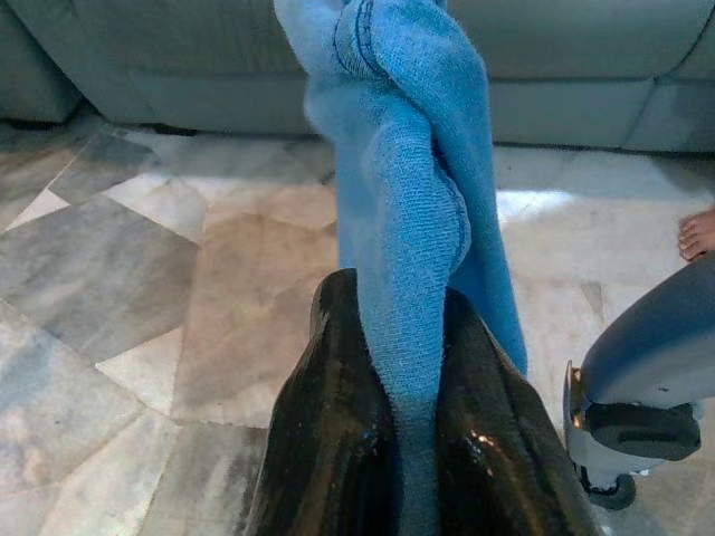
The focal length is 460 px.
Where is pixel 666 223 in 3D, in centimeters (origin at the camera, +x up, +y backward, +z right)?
(8.6, -91.6, 63.7)

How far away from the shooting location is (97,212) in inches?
40.02

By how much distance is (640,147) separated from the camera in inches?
39.22

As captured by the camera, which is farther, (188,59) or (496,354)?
(188,59)

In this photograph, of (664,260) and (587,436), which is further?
(664,260)

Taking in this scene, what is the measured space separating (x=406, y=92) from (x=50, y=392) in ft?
3.060

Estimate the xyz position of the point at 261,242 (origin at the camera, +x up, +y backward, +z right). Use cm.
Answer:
(4.8, -94.3, -20.6)

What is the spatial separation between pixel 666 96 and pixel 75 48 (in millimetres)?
1224

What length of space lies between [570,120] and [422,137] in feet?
3.328

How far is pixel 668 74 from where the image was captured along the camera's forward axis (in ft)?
2.731

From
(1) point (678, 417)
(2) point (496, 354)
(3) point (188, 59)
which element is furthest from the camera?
(3) point (188, 59)

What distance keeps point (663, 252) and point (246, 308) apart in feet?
2.712

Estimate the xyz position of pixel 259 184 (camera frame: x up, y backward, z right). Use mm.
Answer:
(188, -1042, -232)

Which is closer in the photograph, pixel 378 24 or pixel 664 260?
pixel 378 24

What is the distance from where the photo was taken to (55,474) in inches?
27.78

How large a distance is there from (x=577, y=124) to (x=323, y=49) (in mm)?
1018

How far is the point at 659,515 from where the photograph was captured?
61.3cm

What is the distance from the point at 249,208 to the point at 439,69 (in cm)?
96.7

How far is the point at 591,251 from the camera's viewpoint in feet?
2.917

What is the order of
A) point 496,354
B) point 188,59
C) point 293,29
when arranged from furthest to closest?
point 188,59
point 293,29
point 496,354

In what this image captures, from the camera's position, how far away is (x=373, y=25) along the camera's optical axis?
0.248 feet

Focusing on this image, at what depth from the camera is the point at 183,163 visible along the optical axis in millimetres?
1098

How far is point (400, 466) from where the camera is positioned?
0.201ft
